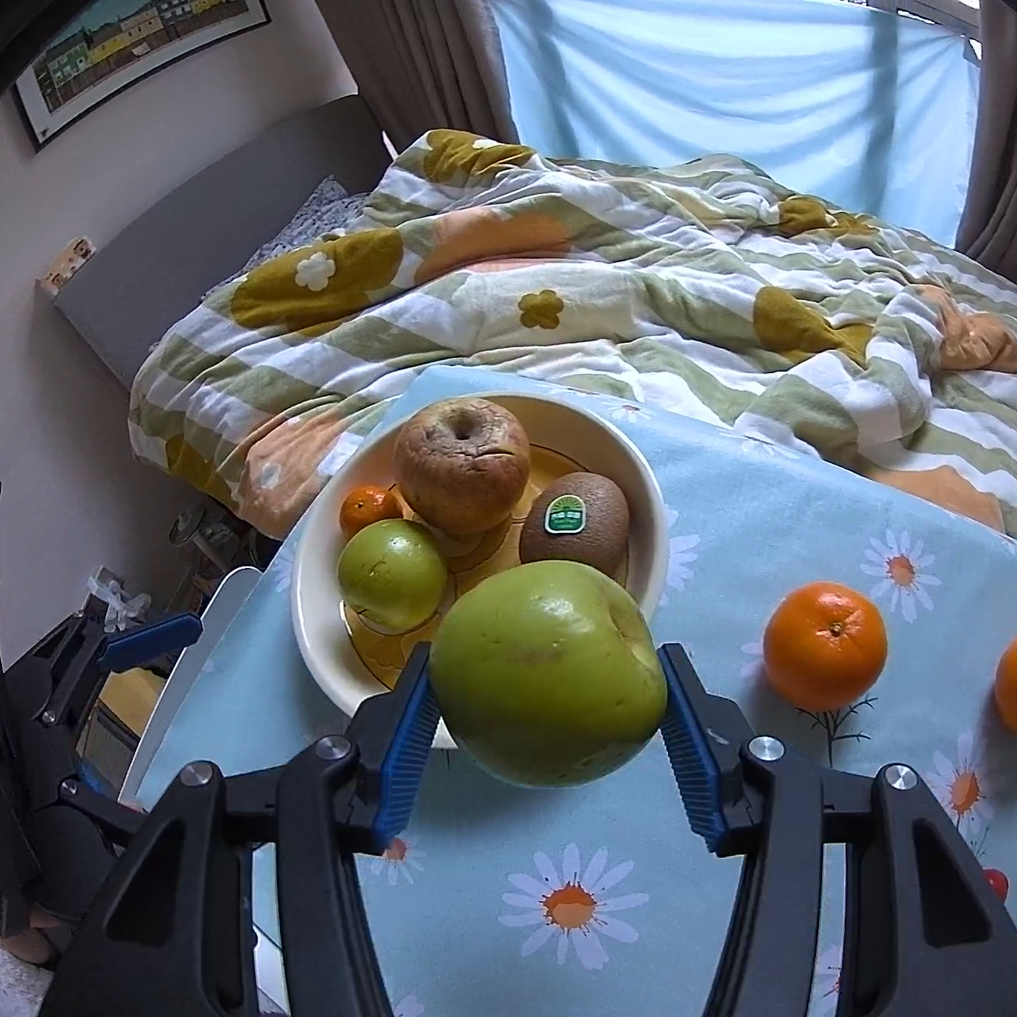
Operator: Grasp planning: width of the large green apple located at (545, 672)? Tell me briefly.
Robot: 4.7 cm
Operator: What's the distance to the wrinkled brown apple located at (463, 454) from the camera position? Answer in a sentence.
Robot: I'd say 21.8 cm.
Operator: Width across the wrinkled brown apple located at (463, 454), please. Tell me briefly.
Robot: 6.6 cm
